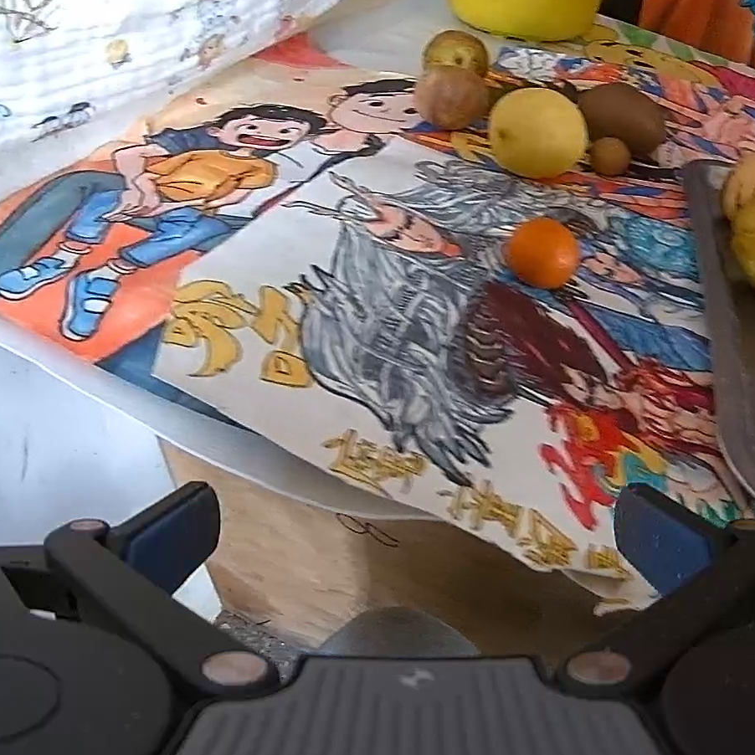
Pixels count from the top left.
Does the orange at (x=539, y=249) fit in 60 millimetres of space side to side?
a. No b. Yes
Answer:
b
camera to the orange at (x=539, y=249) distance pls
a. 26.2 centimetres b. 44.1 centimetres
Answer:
a
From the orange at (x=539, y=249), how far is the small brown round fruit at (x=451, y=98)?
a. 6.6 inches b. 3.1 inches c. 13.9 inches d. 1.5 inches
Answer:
a
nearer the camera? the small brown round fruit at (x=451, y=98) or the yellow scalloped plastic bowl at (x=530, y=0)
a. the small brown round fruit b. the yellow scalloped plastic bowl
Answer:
a
